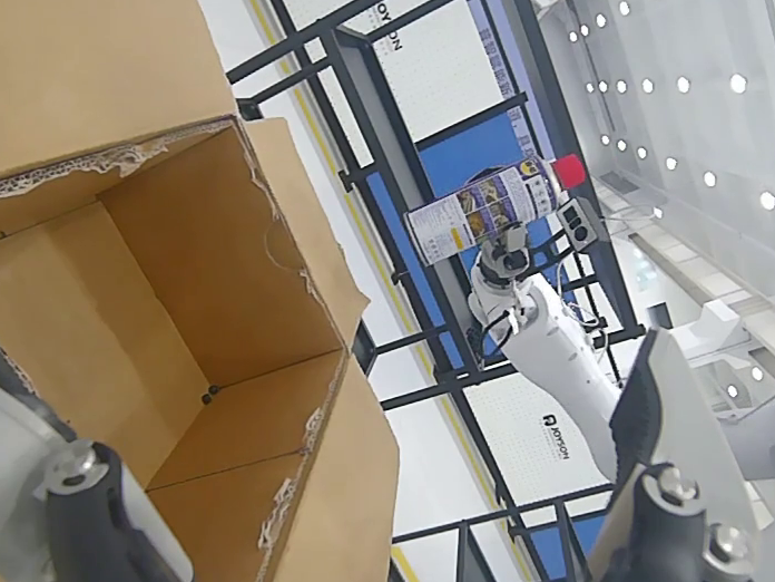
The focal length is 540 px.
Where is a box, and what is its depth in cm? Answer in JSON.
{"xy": [23, 59], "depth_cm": 21.8}
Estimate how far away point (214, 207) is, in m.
0.459
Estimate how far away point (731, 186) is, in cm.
536.0
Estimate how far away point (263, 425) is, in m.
0.432
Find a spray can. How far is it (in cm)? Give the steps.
Pixel: (523, 191)
Edges: (485, 174), (508, 228)
Size in the image = sqrt((508 - 485)^2 + (228 - 174)^2) = 59 px
Actual size: about 6.3 cm
Depth = focal length * actual size / size in the image = 540 * 6.3 / 59 = 57.7 cm
